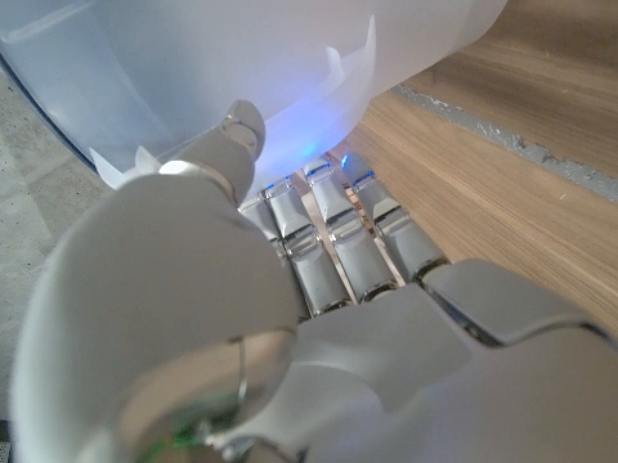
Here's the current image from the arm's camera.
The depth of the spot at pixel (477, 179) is 12.9 in.
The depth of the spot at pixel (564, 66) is 7.6 in.
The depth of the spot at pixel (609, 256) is 9.2 in.
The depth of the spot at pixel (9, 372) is 43.4 in.
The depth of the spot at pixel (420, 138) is 15.2 in.
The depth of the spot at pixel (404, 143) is 16.7 in.
